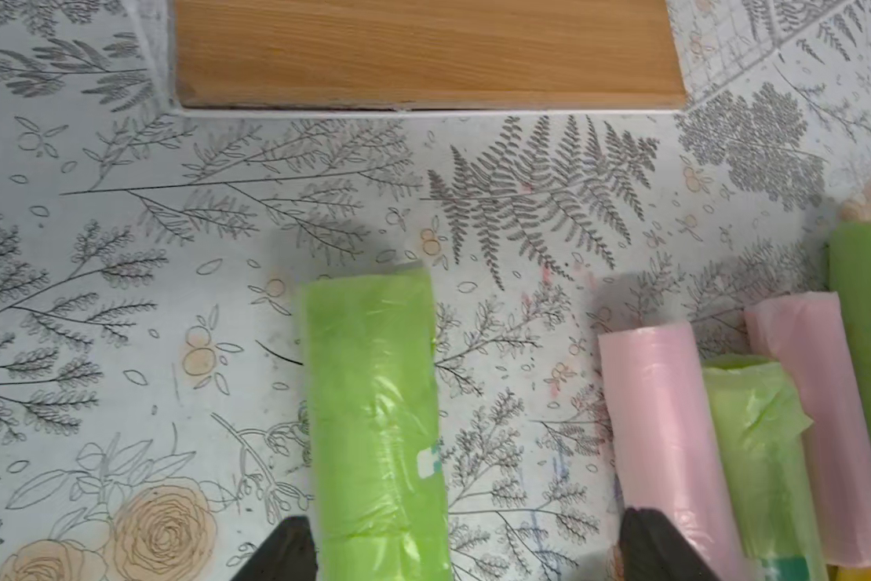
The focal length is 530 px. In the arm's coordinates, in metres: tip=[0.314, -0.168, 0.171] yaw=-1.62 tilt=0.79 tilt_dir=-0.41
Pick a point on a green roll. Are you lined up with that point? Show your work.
Green roll: pixel (368, 317)
Spot straight below the gripper: (361, 455)
Offset right in the image ≈ 0.001 m
Offset up in the image ≈ 0.049 m
Image right, in the arm's axes = (cos(yaw), sin(yaw)) = (cos(-1.62), sin(-1.62)) = (-0.049, -0.999)
Image up, in the arm's axes = (-sin(yaw), cos(yaw)) = (0.999, -0.049)
Move = offset right × image right + offset up × image up = 0.001 × (-0.049, -0.999) + 0.049 × (0.999, -0.049) = (0.049, -0.003) m
Goal = tip + move = (0.314, -0.168) + (0.049, -0.003) = (0.363, -0.171) m
Length of the move = √(0.049² + (-0.003)²) = 0.049 m
Lined up (within 0.02 m)? 0.049 ≥ 0.02, so no
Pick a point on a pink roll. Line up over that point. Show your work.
Pink roll: pixel (796, 334)
Spot straight below the gripper: (361, 455)
Offset right in the image ≈ 0.242 m
Offset up in the image ≈ 0.049 m
Image right, in the arm's axes = (cos(yaw), sin(yaw)) = (cos(-1.62), sin(-1.62)) = (-0.049, -0.999)
Image up, in the arm's axes = (-sin(yaw), cos(yaw)) = (0.999, -0.049)
Move = offset right × image right + offset up × image up = 0.242 × (-0.049, -0.999) + 0.049 × (0.999, -0.049) = (0.037, -0.244) m
Goal = tip + move = (0.314, -0.168) + (0.037, -0.244) = (0.351, -0.412) m
Length of the move = √(0.037² + (-0.244)²) = 0.247 m
Lined up before moving (within 0.02 m)? 0.247 ≥ 0.02, so no
